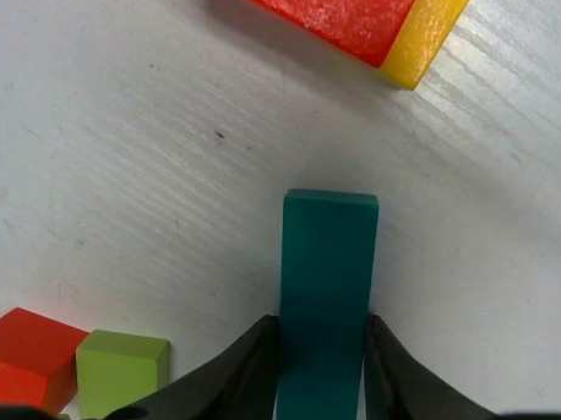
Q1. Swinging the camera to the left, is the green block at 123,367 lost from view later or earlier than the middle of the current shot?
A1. later

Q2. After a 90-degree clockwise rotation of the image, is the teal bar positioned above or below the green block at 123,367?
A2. below

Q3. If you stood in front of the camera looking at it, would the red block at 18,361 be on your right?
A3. yes

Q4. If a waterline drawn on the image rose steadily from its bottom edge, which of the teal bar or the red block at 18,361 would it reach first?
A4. the red block

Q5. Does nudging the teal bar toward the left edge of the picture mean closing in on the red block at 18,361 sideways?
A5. yes

